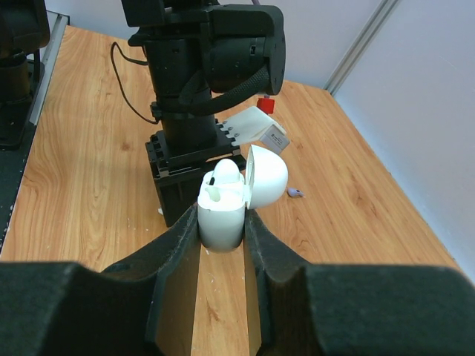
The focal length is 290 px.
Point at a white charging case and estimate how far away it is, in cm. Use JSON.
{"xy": [223, 200], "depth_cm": 12.1}
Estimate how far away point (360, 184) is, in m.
0.604
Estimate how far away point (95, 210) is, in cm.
34.3
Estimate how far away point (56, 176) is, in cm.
35.3
